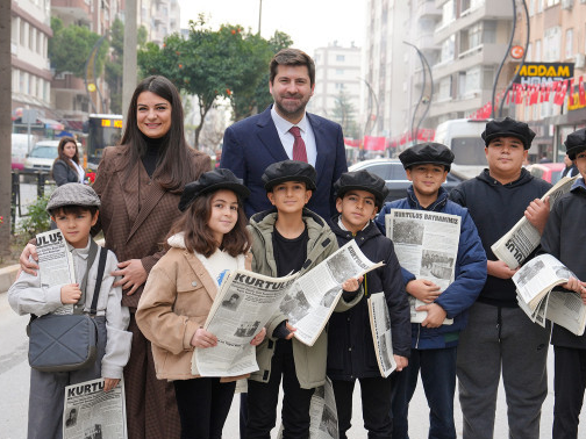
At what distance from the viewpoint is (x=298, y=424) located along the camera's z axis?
13.6 feet

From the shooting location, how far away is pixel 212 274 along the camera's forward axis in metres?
3.82

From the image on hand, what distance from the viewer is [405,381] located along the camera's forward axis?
447cm

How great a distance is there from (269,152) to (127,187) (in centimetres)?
91

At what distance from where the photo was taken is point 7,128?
13.0m

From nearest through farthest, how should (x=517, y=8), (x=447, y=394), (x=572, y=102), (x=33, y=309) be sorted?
(x=33, y=309) < (x=447, y=394) < (x=572, y=102) < (x=517, y=8)

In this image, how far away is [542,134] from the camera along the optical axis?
4305 cm

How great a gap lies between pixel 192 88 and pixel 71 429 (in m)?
34.6

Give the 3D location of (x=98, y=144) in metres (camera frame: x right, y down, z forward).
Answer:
(-8.71, -3.35, 39.06)

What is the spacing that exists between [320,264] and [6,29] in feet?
34.7

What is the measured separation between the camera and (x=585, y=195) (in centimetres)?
418

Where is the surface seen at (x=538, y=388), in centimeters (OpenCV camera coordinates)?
(131, 90, 455)

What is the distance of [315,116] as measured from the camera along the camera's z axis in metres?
4.85

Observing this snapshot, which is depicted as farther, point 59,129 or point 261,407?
point 59,129

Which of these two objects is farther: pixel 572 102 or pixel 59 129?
pixel 59 129

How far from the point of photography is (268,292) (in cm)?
367

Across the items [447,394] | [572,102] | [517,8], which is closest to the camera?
[447,394]

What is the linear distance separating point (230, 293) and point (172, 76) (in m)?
33.6

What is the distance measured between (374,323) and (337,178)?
999 millimetres

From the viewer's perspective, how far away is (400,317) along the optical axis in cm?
421

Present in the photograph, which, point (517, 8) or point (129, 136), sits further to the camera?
point (517, 8)

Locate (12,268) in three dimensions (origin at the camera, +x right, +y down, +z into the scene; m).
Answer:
(-3.87, 0.68, 12.07)

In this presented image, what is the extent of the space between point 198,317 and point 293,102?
1.37 meters
